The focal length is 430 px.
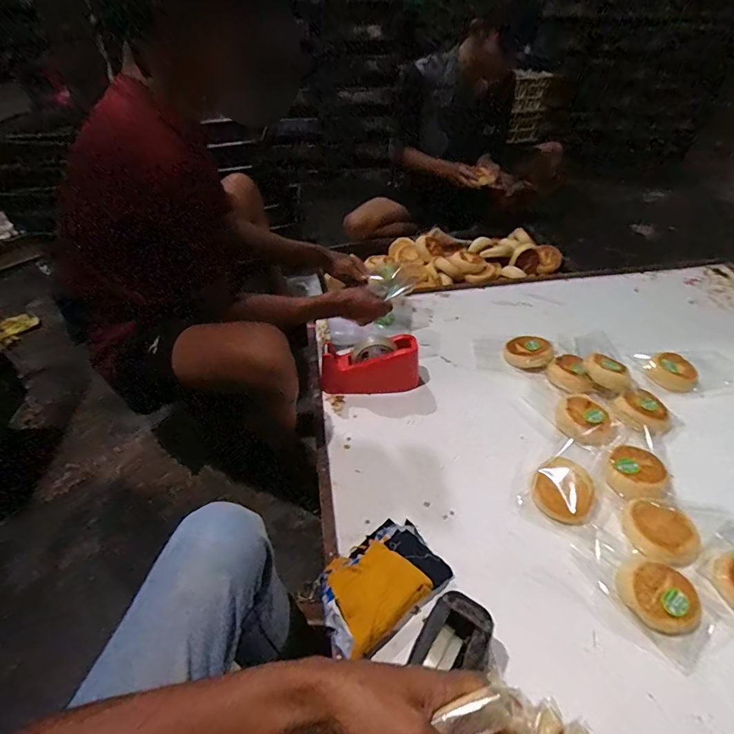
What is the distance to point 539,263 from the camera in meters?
1.367

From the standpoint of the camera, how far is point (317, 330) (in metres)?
1.053

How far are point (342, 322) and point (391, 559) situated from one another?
1.975ft

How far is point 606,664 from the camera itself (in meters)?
0.552

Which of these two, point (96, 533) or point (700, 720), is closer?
point (700, 720)

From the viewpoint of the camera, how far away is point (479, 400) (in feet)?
2.899

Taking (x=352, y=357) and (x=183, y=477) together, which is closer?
(x=352, y=357)

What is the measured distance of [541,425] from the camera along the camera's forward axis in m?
0.828

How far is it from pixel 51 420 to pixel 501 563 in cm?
114.9

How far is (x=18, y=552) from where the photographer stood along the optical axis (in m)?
0.944

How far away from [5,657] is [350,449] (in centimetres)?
83.7

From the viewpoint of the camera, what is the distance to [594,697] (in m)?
0.528

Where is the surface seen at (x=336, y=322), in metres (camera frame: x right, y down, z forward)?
(-0.076, -0.111, 1.078)

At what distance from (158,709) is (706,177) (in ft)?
9.119

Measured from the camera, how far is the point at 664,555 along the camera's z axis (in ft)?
2.052

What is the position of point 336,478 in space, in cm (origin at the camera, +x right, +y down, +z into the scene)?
(-5.3, 19.4, 75.4)

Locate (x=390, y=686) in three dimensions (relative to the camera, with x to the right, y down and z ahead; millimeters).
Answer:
(17, 228, 310)

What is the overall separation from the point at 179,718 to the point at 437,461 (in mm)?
547

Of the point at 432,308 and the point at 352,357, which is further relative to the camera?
the point at 432,308

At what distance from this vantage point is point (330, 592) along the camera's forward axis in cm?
59.5

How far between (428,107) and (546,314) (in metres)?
0.945

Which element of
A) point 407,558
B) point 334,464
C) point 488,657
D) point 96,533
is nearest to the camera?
point 488,657

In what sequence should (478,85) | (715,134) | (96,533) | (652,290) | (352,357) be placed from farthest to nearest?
(715,134)
(478,85)
(652,290)
(96,533)
(352,357)
